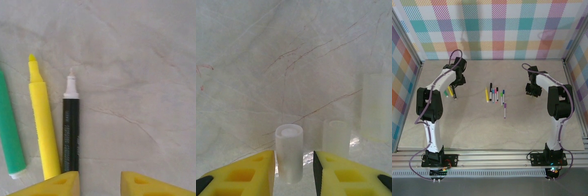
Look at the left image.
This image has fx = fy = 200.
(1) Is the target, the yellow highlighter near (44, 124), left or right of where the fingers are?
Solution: Left, I think.
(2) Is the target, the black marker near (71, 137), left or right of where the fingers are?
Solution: Left, I think.
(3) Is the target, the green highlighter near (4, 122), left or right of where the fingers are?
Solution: Left, I think.
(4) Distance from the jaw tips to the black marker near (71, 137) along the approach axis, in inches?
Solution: Approximately 2.7 in.
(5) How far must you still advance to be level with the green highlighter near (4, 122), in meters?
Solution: I'd say 0.082 m.
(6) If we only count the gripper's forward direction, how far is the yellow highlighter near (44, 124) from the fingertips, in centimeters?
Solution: Roughly 7.6 cm.
